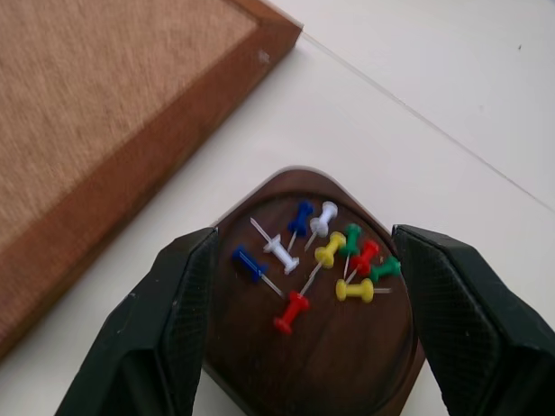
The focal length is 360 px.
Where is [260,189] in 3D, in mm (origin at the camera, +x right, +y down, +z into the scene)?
(-8, -8, 160)

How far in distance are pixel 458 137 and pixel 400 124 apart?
0.05 metres

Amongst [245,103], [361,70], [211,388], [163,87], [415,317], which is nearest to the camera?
[415,317]

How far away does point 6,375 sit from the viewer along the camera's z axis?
0.318ft

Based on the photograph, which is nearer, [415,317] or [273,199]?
[415,317]

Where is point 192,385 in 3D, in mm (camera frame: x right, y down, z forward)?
(-18, 37, 74)

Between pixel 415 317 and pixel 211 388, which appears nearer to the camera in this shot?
pixel 415 317

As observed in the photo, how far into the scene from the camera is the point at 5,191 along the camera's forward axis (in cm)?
10.8

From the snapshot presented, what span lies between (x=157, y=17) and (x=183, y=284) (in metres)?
0.15

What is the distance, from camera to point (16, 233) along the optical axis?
0.340ft

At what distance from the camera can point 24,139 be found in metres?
0.12

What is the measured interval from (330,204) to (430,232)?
0.254 feet

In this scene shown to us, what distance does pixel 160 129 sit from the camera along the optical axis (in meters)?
0.14

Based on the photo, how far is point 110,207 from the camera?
0.383ft

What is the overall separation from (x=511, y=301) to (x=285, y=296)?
0.298 feet

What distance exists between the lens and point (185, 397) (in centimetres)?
6.9

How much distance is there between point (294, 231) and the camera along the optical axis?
0.519 feet

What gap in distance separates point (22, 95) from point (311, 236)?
0.409 feet

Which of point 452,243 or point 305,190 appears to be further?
point 305,190

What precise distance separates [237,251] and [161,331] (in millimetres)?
83

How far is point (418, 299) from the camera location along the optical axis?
0.09m

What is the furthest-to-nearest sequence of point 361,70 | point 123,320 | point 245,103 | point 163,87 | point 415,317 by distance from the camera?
point 361,70 > point 245,103 > point 163,87 > point 415,317 > point 123,320

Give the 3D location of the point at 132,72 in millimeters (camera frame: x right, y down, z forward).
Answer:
(-61, -57, 147)
